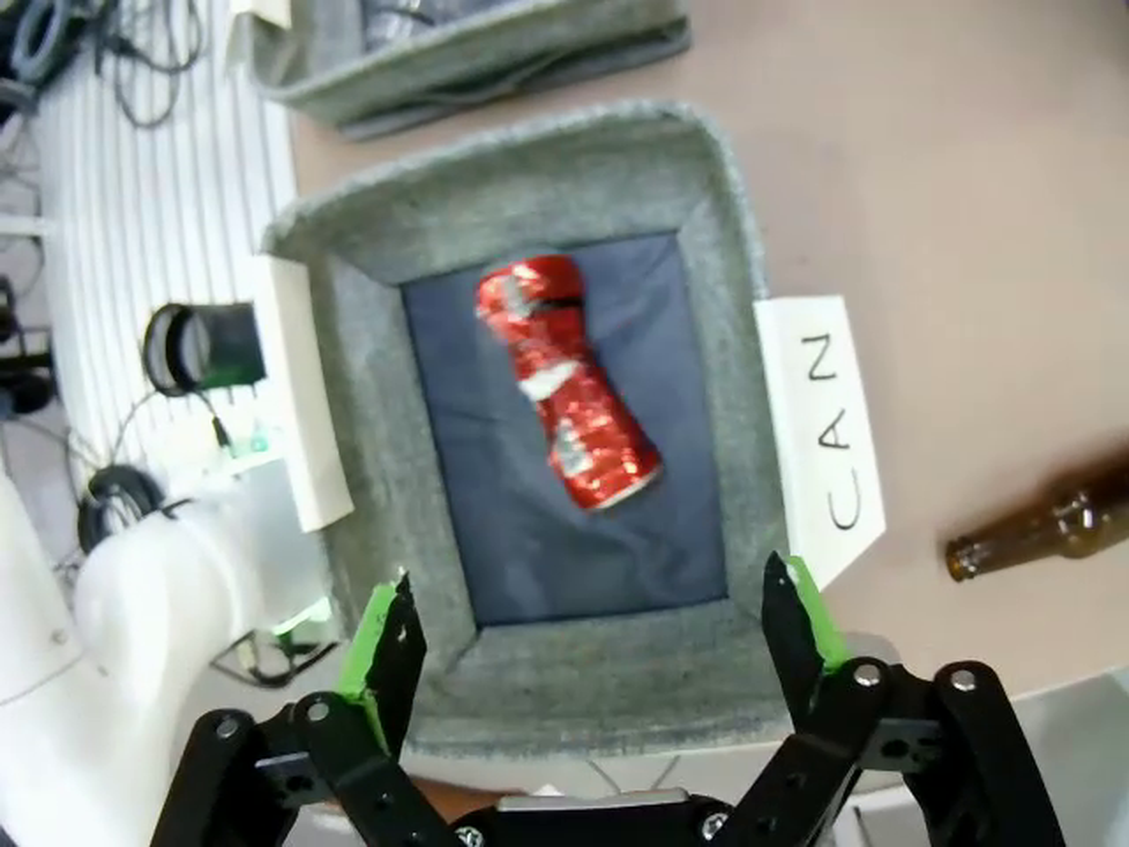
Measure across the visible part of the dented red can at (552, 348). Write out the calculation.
Actual span: about 13.7 cm
Edges: (515, 262), (619, 500)
Span in the image = sqrt((619 - 515)^2 + (500 - 262)^2) = 260 px
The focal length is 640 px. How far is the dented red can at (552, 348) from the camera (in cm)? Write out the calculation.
Depth = focal length * actual span / span in the image = 640 * 13.7 / 260 = 33.7 cm
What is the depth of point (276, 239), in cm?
27.8
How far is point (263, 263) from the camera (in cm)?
27.9
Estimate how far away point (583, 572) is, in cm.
37.6
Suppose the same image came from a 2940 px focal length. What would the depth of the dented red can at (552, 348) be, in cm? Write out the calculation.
Depth = focal length * actual span / span in the image = 2940 * 13.7 / 260 = 154.9 cm
